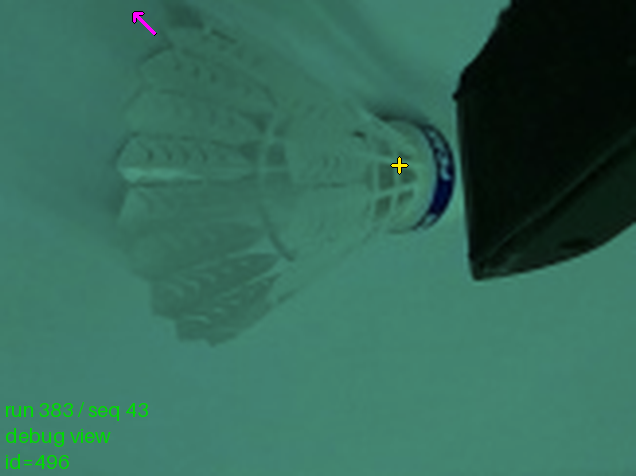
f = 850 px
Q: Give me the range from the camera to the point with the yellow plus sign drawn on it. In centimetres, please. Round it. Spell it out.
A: nineteen centimetres
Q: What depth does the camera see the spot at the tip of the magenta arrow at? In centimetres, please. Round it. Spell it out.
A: seventeen centimetres
